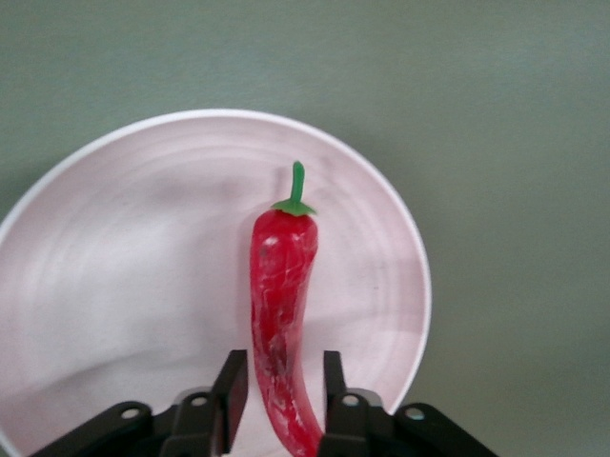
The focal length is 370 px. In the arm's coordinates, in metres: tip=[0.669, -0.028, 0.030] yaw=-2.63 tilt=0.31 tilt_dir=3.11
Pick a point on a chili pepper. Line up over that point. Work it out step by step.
Chili pepper: at (284, 233)
Going straight down, the gripper lands at: (284, 371)
Gap right in the picture ≈ 0.003 m
Gap up in the picture ≈ 0.063 m
Picture right, in the arm's axes = (cos(yaw), sin(yaw)) = (cos(-2.63), sin(-2.63)) = (-0.872, -0.490)
Picture up, in the arm's axes = (-sin(yaw), cos(yaw)) = (0.490, -0.872)
Move = gap right × picture right + gap up × picture up = 0.003 × (-0.872, -0.490) + 0.063 × (0.490, -0.872) = (0.028, -0.056) m
Target = tip + move = (0.669, -0.028) + (0.028, -0.056) = (0.697, -0.084) m
Length of the move = √(0.028² + (-0.056)²) = 0.063 m
Lined up to begin with (within 0.02 m)? 0.063 ≥ 0.02, so no
